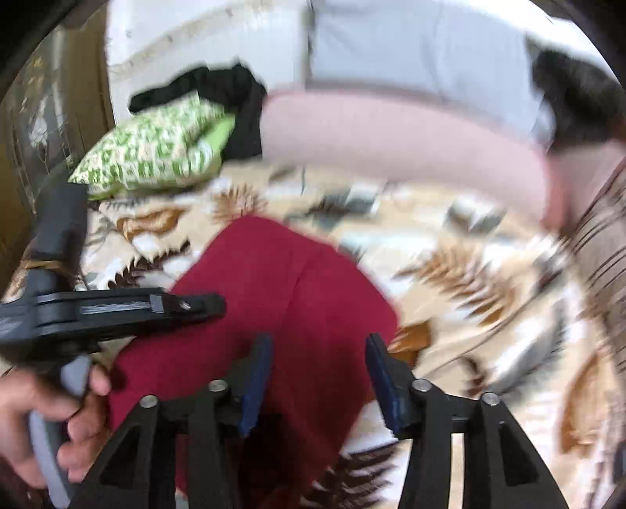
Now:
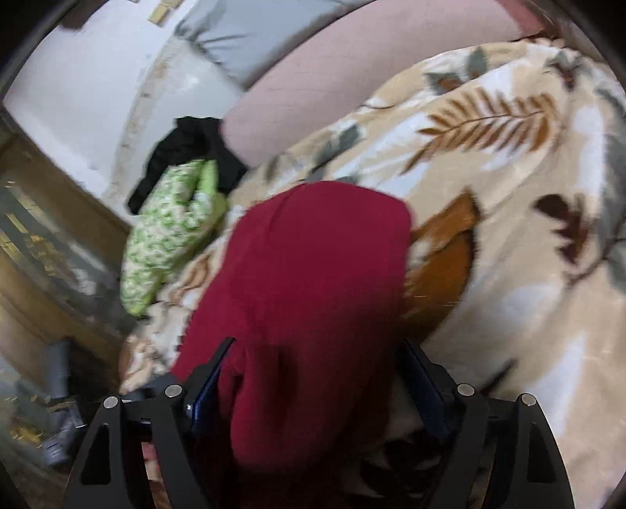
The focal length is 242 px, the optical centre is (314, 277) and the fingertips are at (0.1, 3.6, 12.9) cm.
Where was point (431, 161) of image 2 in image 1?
[415, 284]
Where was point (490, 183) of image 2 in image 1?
[444, 327]
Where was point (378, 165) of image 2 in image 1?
[379, 258]
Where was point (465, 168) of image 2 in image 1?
[434, 305]
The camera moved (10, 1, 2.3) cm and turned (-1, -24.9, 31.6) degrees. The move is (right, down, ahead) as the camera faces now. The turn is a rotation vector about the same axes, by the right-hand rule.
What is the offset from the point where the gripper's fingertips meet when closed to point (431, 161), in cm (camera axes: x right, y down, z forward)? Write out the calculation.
Same point in image 1: (415, 284)
Lens distortion: too large to triangulate
Depth ≈ 17.0 cm
Right of the camera ≈ 9.9 cm
Down from the camera ≈ -9.8 cm
Offset = (right, down, depth) - fingertips = (9.9, -9.8, 17.0) - (0.1, 3.6, 12.9) = (9.8, -13.4, 4.1) cm
Between the fingers? no
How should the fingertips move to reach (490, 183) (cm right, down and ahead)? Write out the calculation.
Same point in image 1: (444, 327)
Lens distortion: too large to triangulate
Depth ≈ 11.7 cm
Right of the camera ≈ 11.4 cm
Down from the camera ≈ -6.1 cm
Offset = (right, down, depth) - fingertips = (11.4, -6.1, 11.7) - (0.1, 3.6, 12.9) = (11.3, -9.7, -1.2) cm
Between the fingers? no
